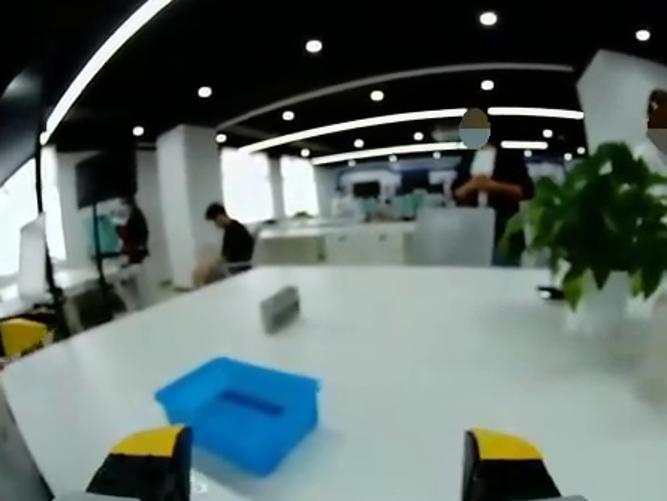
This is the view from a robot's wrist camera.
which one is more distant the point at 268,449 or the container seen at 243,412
Between the point at 268,449 and the container seen at 243,412, the one lying at greater depth is the container seen at 243,412.
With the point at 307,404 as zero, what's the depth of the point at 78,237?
The offset in depth of the point at 78,237 relative to the point at 307,404 is 115.2in.
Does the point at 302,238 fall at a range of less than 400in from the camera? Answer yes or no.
Yes
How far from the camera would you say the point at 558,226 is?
The depth of the point at 558,226 is 15.9in.
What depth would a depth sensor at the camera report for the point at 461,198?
The estimated depth of the point at 461,198 from the camera is 67.2in.
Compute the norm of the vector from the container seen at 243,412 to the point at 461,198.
The 3D distance between the container seen at 243,412 and the point at 461,198 comes to 66.1in.
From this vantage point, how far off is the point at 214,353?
The point at 214,353 has a depth from the camera of 20.9in.
